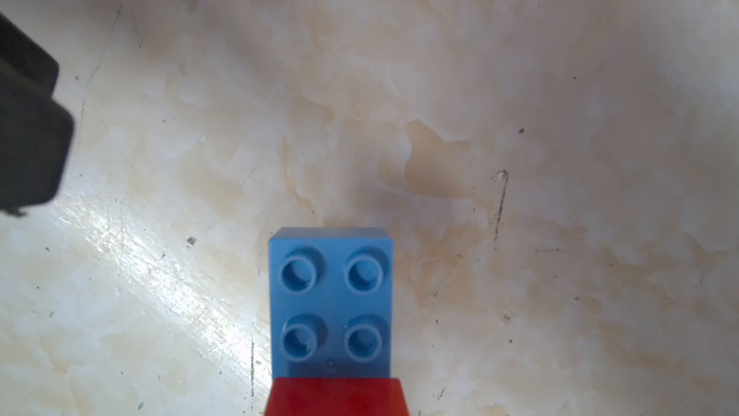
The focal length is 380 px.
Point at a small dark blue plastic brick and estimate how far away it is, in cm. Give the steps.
Position in the image: (329, 265)
Edge pixels: (270, 302), (391, 302)
Apparent size = 391 - 270 = 121 px
True size ≈ 3.0 cm
Distance = focal length * true size / apparent size = 380 * 3.0 / 121 = 9.4 cm
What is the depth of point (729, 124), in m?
0.18
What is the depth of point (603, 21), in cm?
17.2
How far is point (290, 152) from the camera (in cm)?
16.6
